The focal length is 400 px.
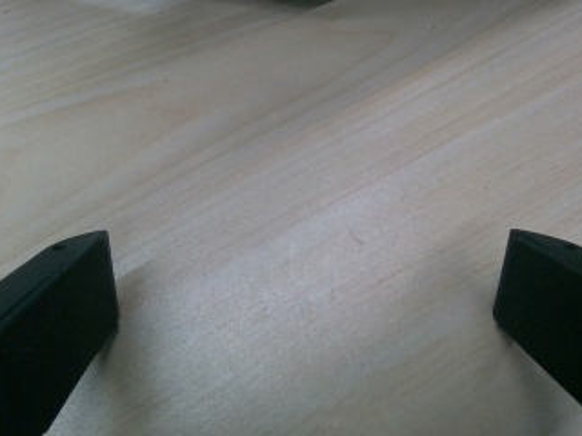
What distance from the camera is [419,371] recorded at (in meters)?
0.110

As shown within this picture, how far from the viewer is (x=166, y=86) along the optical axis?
0.500 feet

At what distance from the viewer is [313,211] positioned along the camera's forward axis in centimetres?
13.1

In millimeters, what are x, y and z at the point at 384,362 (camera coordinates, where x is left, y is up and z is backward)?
(-26, -40, -111)

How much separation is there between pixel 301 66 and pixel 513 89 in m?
0.085

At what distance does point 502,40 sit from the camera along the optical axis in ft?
0.576

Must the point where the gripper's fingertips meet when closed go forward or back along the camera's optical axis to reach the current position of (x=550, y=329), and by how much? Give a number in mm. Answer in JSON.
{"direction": "back", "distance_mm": 36}

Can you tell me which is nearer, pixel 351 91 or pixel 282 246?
pixel 282 246

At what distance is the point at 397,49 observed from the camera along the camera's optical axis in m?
0.169

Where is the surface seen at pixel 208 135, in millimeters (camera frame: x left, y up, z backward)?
(30, 30, -143)

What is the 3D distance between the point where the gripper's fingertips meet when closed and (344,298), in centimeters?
2.2

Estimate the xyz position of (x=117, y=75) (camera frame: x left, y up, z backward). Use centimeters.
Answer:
(7.0, 5.7, -15.4)

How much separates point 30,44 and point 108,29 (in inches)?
1.30

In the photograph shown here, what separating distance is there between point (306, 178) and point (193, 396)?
7.6 centimetres

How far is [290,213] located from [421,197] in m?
0.045

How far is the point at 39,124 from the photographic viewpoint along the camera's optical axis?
140 millimetres

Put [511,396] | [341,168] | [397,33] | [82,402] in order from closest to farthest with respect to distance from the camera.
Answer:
[82,402] → [511,396] → [341,168] → [397,33]

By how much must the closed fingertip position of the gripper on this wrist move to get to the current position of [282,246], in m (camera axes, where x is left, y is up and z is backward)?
(0.005, -0.001, -0.011)

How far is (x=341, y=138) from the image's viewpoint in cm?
14.6

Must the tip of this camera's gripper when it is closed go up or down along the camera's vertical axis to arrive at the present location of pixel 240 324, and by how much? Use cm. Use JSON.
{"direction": "down", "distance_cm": 2.3}

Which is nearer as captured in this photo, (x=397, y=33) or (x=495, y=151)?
(x=495, y=151)

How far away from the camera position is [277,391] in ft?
0.346

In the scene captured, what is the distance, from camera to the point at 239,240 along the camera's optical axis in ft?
0.408

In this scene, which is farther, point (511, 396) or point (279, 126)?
point (279, 126)

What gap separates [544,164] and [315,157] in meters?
0.082

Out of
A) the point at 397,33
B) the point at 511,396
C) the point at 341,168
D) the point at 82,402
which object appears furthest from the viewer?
the point at 397,33

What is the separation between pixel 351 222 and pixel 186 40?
10.6cm
